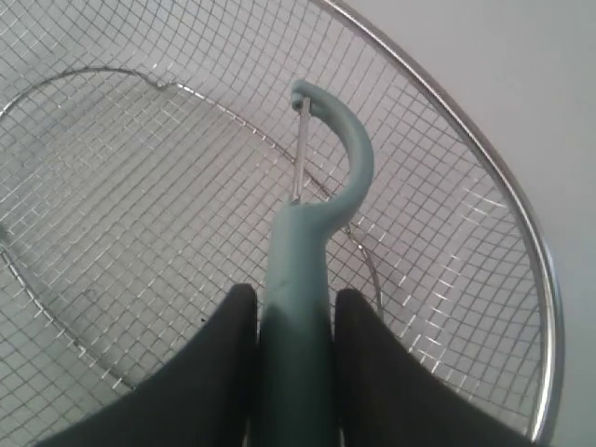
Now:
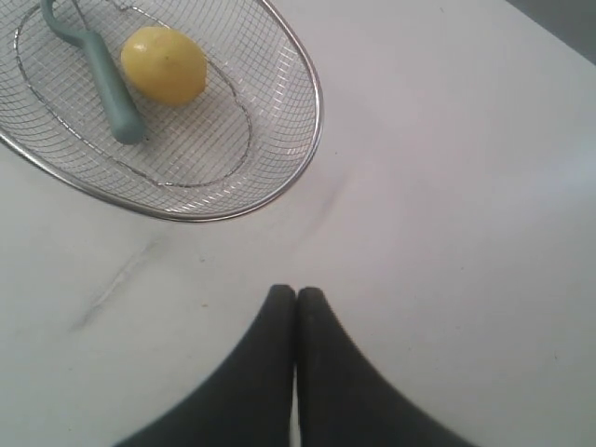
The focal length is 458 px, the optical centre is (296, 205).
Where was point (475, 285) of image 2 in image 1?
out of view
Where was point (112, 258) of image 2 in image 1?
out of view
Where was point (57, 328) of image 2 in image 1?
out of view
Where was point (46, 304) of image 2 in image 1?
out of view
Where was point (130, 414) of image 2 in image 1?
out of view
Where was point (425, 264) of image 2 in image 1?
out of view
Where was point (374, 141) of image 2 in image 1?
out of view
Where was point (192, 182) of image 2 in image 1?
hidden
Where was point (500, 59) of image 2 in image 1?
out of view
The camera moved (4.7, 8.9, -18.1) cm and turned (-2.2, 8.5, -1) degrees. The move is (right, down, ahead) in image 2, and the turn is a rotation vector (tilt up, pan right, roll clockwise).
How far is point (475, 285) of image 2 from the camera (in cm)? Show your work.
Match in image 1: out of view, so can't triangulate
Estimated depth ~ 40.6 cm
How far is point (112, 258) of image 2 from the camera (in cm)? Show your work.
Match in image 1: out of view, so can't triangulate
Estimated depth ~ 34.3 cm
